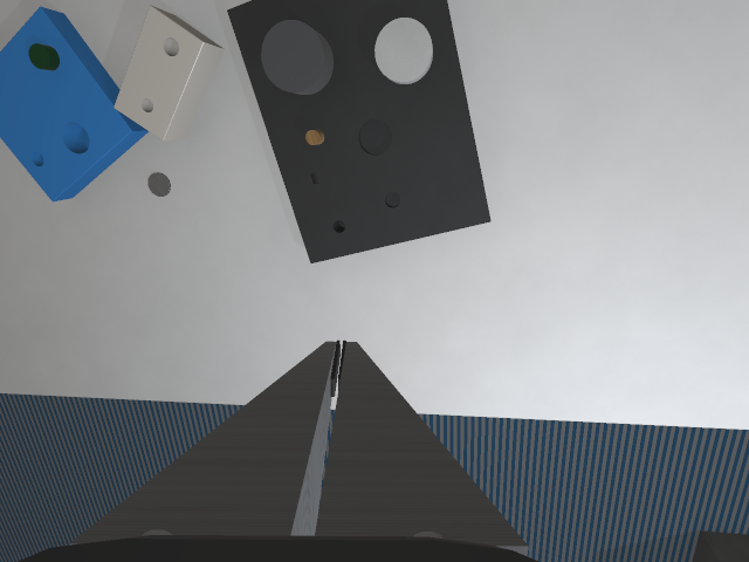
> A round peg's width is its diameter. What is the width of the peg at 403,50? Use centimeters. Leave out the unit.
4.3
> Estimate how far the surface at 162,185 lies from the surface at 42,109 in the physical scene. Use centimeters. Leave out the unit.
11.7
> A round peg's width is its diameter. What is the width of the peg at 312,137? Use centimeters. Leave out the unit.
1.2
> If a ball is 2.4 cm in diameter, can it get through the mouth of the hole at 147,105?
no
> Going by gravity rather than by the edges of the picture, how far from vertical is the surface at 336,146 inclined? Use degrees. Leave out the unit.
90
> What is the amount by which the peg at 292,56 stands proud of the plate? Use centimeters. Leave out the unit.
3.0
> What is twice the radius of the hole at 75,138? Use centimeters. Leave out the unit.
2.8
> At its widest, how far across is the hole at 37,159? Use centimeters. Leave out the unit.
1.4
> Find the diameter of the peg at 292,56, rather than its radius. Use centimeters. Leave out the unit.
4.9
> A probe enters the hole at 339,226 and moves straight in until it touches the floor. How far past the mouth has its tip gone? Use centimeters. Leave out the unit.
2.2
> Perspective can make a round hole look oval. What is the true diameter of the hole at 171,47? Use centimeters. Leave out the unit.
1.4
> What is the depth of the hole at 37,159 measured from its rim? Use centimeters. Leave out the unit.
1.0
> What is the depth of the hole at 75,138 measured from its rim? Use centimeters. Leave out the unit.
2.3
